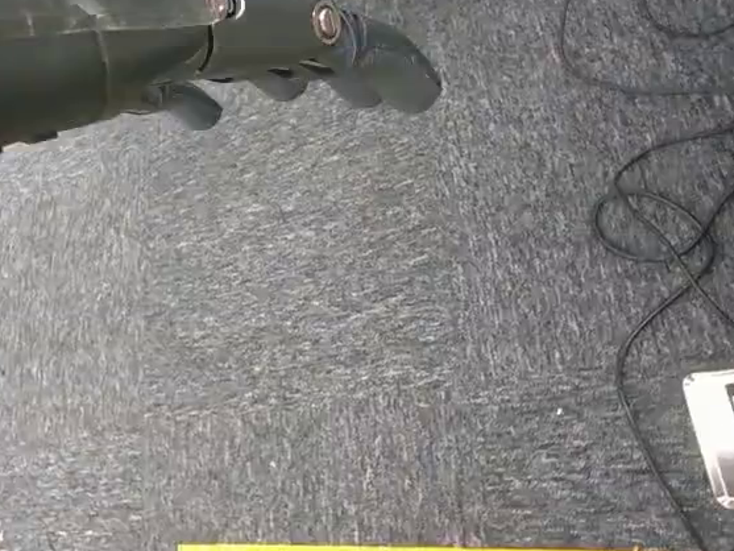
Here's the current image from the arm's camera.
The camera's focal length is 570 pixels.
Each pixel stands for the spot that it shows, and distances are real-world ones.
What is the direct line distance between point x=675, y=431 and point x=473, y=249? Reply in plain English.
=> Roughly 10.1 in.
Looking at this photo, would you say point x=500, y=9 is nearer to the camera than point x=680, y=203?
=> no
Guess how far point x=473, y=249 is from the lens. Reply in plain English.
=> I'd estimate 25.3 in.
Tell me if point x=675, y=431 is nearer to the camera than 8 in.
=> no
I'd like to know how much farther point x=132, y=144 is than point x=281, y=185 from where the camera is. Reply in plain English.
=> About 7.0 in.
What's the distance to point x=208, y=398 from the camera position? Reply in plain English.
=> Point x=208, y=398 sits about 29.4 in away.
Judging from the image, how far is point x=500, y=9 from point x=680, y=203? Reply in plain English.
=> Just about 12.8 in.
